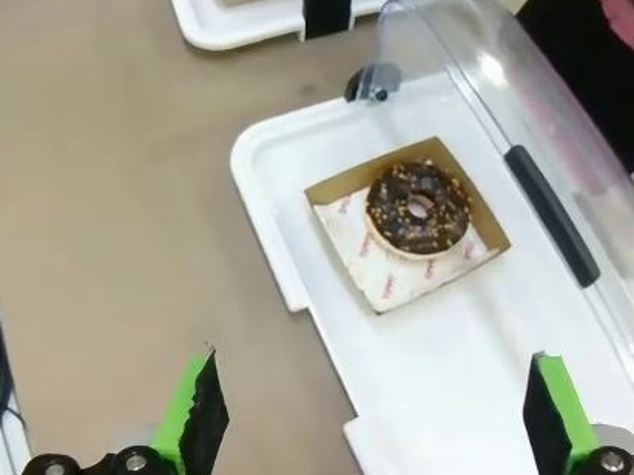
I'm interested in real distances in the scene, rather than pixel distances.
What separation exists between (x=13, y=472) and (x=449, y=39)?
0.618 meters

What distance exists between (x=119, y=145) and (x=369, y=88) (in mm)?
250

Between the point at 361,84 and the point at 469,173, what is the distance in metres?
0.136

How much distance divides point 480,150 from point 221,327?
30.2cm

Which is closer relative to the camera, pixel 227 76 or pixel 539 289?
pixel 539 289

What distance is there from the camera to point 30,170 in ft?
1.680

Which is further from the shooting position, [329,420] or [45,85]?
[45,85]

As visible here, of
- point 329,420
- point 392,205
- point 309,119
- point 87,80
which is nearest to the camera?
point 329,420

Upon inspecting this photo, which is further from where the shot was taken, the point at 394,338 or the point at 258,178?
the point at 258,178

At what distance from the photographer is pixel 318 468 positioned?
0.422 m

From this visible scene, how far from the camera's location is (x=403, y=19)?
41.4 cm

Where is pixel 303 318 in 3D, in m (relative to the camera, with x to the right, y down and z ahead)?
(-0.012, 0.068, 0.471)

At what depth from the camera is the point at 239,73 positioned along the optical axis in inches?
22.43

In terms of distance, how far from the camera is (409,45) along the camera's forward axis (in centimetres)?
46.4

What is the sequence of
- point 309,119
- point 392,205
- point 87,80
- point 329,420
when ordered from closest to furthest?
point 329,420
point 392,205
point 309,119
point 87,80

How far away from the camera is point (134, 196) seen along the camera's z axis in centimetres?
50.7

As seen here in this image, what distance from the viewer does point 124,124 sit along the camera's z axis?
0.538 metres

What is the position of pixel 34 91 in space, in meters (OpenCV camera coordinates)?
(-0.314, -0.156, 0.550)

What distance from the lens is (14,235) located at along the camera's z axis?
48.5 centimetres

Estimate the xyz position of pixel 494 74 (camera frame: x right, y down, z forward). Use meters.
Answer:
(0.122, -0.113, 0.363)

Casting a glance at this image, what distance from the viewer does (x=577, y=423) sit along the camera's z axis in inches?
3.97

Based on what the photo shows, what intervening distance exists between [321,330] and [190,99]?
0.275 m

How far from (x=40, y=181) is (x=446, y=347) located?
41.4cm
